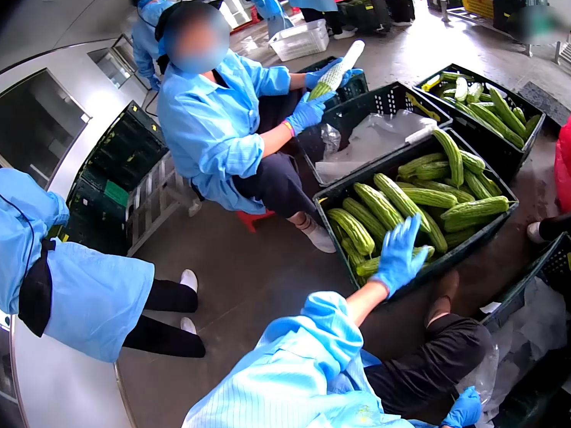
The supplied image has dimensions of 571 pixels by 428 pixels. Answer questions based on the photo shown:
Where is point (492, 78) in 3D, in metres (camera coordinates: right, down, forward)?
(1.521, -1.054, 1.032)

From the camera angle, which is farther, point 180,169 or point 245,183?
point 180,169

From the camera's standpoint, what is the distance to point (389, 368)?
0.35 m

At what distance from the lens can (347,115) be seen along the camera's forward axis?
1.05m

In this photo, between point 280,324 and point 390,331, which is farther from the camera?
point 390,331

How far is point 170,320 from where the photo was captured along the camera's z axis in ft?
3.53

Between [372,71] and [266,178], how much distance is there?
155.7 cm

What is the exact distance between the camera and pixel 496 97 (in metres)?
0.61

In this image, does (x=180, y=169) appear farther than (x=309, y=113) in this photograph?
Yes

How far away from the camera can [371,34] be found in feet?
6.35

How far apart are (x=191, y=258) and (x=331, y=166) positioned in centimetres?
106.0

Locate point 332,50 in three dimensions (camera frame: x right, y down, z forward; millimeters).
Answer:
(455, -1782, 2089)

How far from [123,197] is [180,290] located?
60.10 inches

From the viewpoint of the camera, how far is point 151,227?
5.090 feet

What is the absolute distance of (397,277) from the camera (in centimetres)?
45.5

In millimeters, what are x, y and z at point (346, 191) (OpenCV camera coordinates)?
(222, -84, 840)

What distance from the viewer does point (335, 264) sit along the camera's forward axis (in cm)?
100.1

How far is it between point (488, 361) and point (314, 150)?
1.16 m

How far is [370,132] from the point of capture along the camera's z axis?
1.09 metres

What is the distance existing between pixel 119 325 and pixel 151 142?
175.9cm

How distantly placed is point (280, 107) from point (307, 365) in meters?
0.91
